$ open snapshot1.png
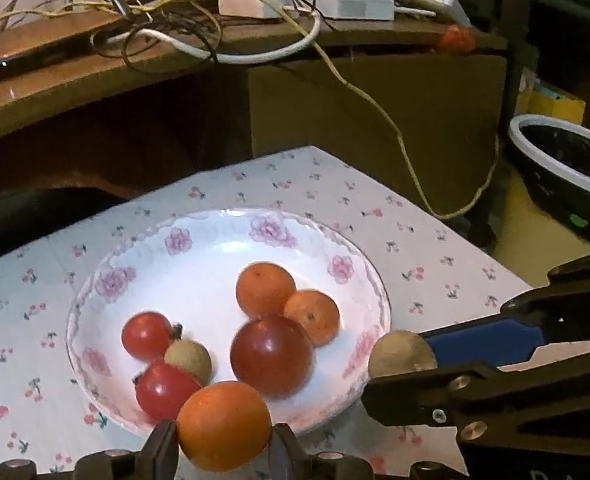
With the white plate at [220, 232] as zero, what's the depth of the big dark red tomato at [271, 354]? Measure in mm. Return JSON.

{"result_mm": -104}

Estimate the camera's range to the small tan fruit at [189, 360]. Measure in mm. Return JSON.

{"result_mm": 222}

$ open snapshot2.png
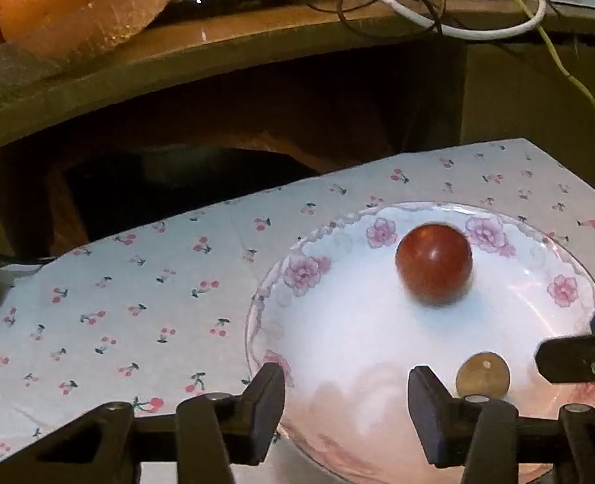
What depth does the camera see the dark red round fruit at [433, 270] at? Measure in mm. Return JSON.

{"result_mm": 230}

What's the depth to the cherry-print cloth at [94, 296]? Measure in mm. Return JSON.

{"result_mm": 298}

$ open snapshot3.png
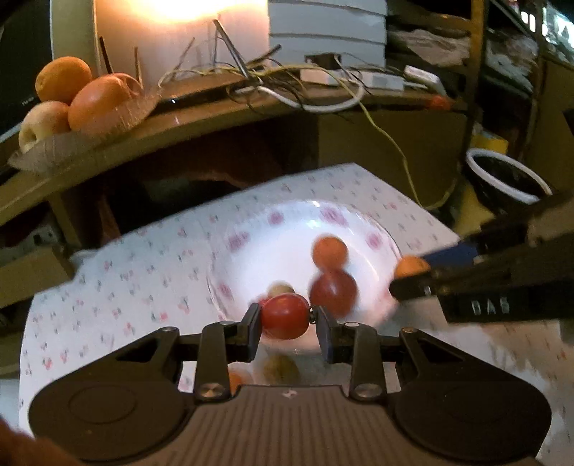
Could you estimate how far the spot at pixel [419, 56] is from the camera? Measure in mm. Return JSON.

{"result_mm": 546}

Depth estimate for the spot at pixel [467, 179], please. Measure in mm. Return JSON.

{"result_mm": 535}

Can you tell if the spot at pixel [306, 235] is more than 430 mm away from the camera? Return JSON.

{"result": false}

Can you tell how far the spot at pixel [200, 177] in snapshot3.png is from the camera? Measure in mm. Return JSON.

{"result_mm": 376}

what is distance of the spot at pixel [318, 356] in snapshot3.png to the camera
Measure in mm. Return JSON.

{"result_mm": 209}

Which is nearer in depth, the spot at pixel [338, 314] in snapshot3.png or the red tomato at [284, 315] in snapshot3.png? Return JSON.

{"result": "red tomato at [284, 315] in snapshot3.png"}

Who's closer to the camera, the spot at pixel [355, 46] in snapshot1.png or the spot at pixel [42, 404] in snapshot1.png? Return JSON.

{"result": "spot at pixel [42, 404] in snapshot1.png"}

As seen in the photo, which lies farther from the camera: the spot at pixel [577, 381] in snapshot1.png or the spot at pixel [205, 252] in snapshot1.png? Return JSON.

{"result": "spot at pixel [205, 252] in snapshot1.png"}

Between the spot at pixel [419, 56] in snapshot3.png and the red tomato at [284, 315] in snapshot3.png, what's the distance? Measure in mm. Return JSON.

{"result_mm": 805}

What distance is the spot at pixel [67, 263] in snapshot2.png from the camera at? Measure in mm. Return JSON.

{"result_mm": 325}

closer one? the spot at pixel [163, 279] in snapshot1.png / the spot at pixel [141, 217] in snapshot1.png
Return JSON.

{"result": "spot at pixel [163, 279] in snapshot1.png"}

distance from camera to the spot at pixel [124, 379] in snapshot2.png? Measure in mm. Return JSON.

{"result_mm": 242}

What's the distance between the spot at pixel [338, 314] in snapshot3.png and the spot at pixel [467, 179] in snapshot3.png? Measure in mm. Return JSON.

{"result_mm": 559}

